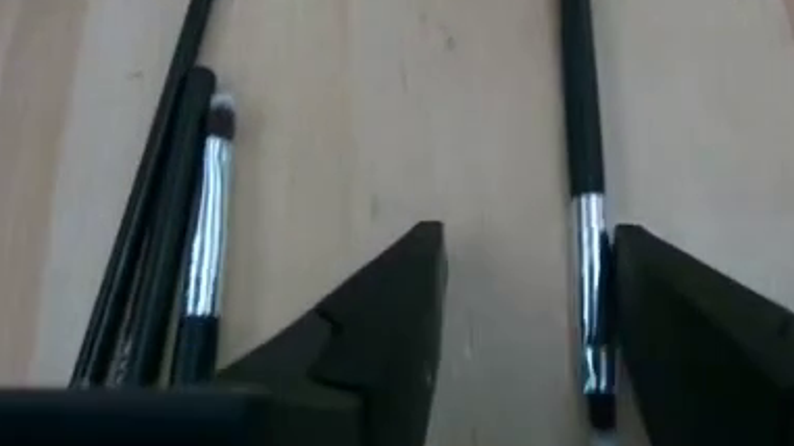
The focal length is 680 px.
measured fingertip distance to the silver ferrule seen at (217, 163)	5 centimetres.
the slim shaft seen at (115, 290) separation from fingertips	6 centimetres.
